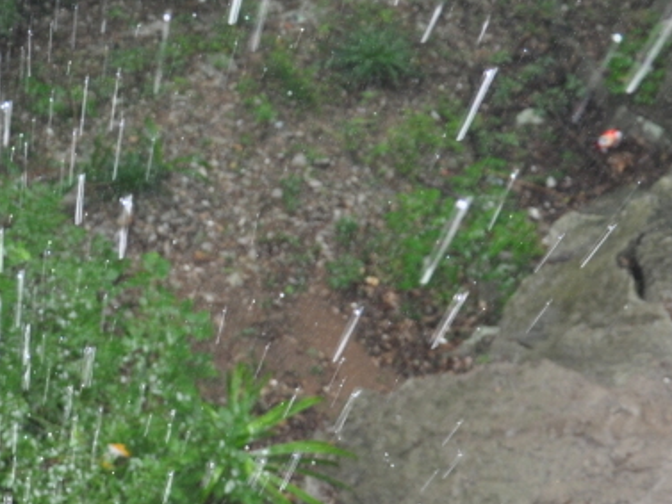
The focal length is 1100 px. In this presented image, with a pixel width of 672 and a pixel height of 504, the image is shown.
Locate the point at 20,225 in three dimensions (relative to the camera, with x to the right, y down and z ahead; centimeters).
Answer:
(-208, -17, 709)

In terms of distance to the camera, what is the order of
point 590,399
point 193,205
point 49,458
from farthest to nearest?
point 193,205 > point 590,399 > point 49,458

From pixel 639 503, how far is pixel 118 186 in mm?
4950

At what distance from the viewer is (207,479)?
7712mm

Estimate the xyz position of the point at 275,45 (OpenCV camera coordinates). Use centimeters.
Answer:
(-63, -214, 1128)

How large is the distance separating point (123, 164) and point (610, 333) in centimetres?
438

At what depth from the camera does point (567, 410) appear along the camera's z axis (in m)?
8.25

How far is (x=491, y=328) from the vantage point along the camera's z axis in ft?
31.6

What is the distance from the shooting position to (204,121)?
10609 millimetres

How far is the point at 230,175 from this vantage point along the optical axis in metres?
10.3

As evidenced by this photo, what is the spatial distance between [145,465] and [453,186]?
4.64 meters

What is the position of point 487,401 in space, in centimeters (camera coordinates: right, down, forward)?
(107, 108, 864)

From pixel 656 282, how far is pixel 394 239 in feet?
7.76

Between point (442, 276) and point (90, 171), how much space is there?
3.29m

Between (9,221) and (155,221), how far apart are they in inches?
88.7

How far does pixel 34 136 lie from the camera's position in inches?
398

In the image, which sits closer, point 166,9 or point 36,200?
point 36,200

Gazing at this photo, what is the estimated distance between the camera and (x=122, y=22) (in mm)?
11190

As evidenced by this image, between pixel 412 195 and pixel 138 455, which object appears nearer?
pixel 138 455

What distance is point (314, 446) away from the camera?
27.3ft

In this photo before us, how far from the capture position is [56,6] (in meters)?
11.1

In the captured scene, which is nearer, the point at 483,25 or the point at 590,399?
the point at 590,399

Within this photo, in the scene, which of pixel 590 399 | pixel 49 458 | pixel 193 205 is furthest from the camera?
pixel 193 205
